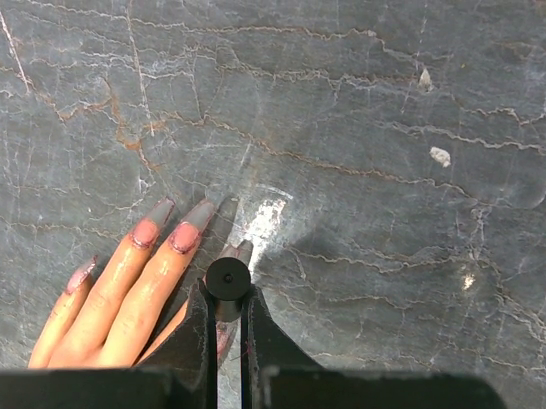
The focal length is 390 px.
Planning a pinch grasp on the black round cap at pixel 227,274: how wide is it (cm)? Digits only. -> 1.5
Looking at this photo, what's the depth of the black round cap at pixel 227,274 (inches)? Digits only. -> 5.1
